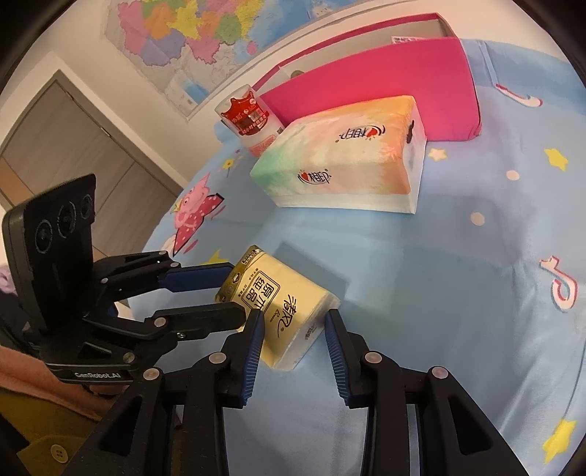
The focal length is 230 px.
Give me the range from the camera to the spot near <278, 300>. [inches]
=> 4.9 inches
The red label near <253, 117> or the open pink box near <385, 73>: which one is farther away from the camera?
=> the red label
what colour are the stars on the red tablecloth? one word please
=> yellow, but the cloth is blue
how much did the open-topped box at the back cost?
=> can't tell from a photo
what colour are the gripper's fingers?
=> black
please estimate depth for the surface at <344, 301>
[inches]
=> 5.2 inches
